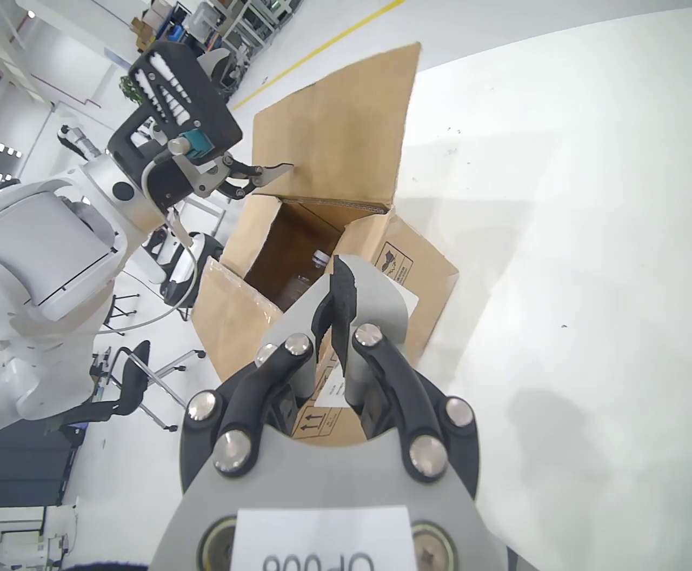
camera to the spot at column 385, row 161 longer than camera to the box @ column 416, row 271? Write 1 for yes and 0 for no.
0

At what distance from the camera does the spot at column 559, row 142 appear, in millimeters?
~275 mm.

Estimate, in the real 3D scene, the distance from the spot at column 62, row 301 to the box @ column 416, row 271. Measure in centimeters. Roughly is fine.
~31 cm.

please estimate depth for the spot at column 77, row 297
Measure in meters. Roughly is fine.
~0.21 m.

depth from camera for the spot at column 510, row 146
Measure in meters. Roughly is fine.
~0.32 m.

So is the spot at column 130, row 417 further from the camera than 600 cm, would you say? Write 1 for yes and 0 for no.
0

